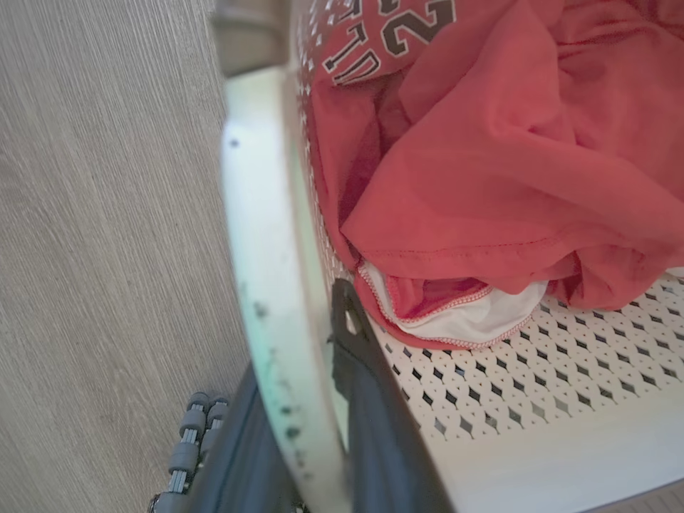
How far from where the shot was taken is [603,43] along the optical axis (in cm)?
14.5

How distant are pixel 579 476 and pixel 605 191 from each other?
110 millimetres

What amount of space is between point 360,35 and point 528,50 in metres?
0.06

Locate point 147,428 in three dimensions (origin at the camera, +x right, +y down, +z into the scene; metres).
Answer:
(-0.226, 0.200, 0.395)

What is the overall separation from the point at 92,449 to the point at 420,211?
47.5cm

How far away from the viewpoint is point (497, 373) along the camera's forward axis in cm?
17.7

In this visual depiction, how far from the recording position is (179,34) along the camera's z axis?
0.31 metres

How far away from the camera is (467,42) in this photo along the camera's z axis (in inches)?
5.02

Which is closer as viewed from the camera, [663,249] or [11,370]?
[663,249]

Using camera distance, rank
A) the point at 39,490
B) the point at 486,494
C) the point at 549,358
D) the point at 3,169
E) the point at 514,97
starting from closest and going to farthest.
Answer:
1. the point at 514,97
2. the point at 486,494
3. the point at 549,358
4. the point at 3,169
5. the point at 39,490

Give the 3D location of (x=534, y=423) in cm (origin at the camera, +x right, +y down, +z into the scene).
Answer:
(8.6, 7.5, 15.8)

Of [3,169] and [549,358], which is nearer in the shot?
[549,358]

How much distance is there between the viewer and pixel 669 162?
0.499 ft

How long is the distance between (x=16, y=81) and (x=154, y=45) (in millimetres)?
131

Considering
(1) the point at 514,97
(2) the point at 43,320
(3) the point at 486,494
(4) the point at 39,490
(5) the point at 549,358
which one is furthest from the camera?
(4) the point at 39,490

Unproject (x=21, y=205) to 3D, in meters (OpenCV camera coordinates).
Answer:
(-0.314, -0.050, 0.317)

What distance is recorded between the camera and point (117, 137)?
0.32 meters

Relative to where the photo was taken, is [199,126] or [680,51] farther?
[199,126]

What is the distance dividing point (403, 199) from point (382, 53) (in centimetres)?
6.2

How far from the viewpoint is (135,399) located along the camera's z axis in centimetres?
38.4

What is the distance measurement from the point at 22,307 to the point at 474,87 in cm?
45.2

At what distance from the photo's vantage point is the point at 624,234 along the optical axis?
0.484ft

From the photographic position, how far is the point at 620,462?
140 mm
